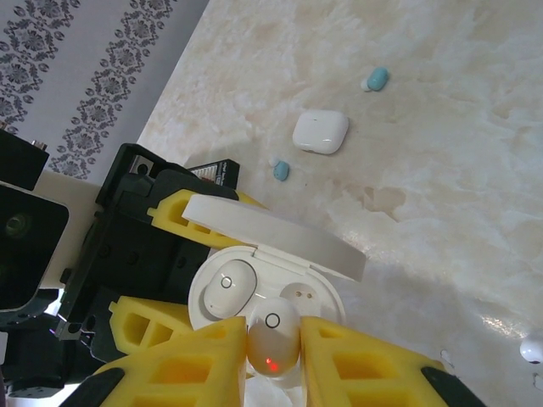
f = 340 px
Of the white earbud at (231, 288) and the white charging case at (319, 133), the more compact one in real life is the white earbud.
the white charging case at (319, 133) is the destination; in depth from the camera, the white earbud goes farther
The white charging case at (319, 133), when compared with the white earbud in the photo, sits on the right.
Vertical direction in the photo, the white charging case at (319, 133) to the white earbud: down.
